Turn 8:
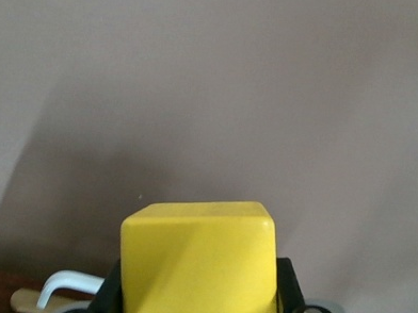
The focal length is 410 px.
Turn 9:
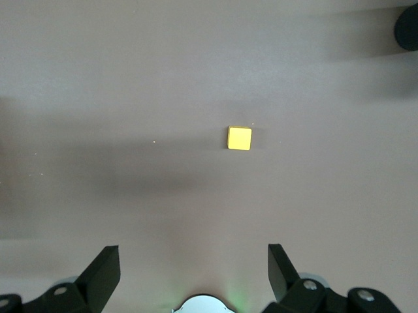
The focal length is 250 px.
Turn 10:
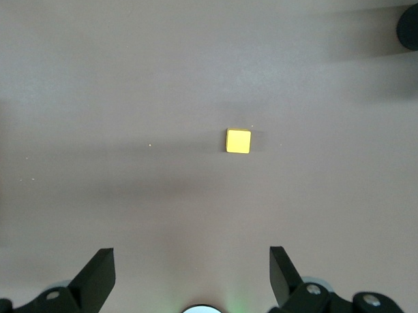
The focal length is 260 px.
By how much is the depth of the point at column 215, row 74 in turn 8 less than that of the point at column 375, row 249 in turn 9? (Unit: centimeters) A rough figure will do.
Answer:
20cm
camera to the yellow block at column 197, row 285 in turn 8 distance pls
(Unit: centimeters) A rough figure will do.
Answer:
13cm
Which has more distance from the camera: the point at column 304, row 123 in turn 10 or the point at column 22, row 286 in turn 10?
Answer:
the point at column 22, row 286 in turn 10
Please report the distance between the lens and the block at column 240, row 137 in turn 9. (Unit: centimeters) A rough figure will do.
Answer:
58cm
